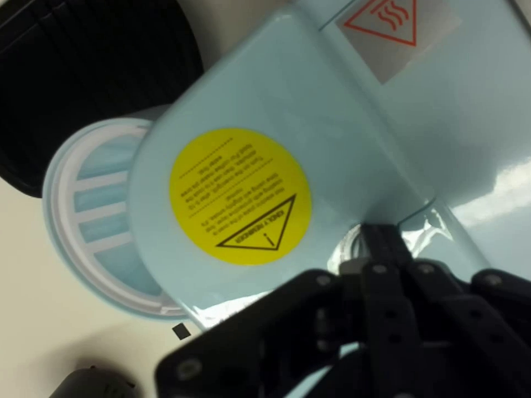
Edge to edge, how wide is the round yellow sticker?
64 millimetres or so.
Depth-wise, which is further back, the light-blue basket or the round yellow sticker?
the light-blue basket
